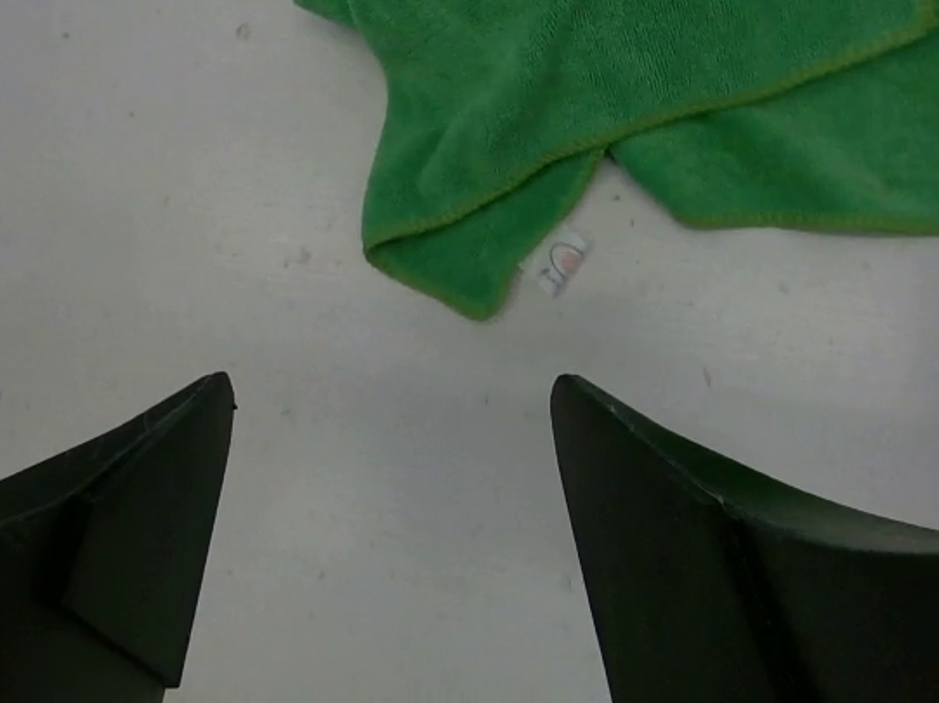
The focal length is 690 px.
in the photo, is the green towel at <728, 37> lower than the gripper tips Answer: no
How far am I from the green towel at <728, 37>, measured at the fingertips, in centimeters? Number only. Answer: 17.1
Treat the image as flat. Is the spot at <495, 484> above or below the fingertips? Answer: below
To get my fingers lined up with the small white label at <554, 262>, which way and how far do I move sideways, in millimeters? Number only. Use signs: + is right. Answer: 61
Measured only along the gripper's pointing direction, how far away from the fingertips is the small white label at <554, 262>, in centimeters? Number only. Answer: 10.0
